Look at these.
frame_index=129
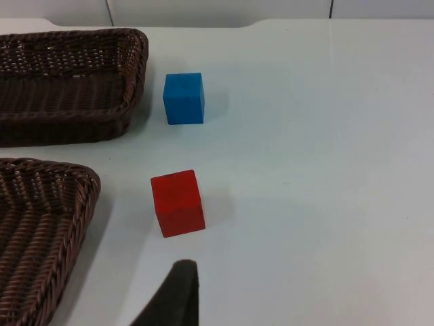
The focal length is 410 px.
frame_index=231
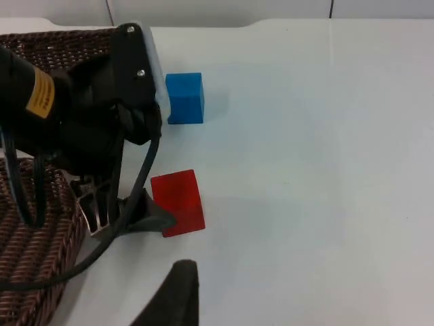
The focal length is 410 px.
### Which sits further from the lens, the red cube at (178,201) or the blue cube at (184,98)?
The blue cube.

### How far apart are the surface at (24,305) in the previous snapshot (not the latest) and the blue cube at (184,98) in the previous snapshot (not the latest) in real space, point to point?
298 millimetres.

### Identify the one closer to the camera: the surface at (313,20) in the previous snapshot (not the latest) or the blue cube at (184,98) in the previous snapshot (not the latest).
The blue cube at (184,98) in the previous snapshot (not the latest).

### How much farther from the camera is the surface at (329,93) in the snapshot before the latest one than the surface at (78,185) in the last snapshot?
263 millimetres.

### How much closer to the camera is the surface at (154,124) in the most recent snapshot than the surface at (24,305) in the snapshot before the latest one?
101 millimetres.

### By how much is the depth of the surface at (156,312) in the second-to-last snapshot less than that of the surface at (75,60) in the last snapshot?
543 millimetres.

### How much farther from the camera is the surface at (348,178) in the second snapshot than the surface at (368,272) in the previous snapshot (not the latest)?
78 millimetres.

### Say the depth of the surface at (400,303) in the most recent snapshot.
392 millimetres.

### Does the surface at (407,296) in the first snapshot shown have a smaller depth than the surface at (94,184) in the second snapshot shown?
Nope.

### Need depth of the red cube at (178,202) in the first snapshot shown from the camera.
425 millimetres.

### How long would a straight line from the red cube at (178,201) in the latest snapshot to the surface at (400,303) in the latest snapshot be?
235 millimetres.

